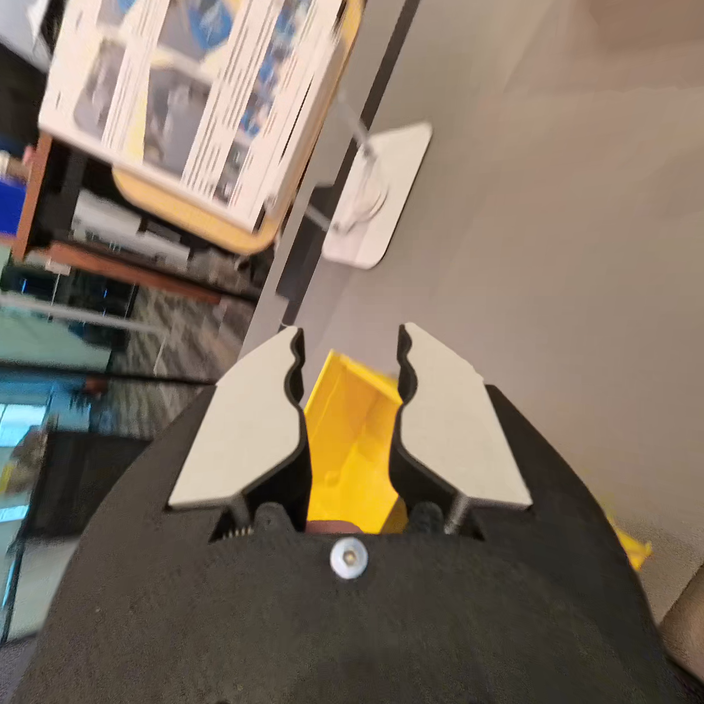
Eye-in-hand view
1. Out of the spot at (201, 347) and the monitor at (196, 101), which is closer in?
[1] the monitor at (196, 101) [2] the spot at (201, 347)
1
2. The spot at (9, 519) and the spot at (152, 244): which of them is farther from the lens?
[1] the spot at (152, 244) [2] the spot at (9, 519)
2
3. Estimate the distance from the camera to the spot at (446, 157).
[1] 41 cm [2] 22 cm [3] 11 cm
1
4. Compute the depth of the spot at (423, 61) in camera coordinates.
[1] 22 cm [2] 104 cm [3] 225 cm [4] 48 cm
4
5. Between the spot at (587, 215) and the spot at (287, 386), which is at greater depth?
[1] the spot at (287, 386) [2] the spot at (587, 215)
2
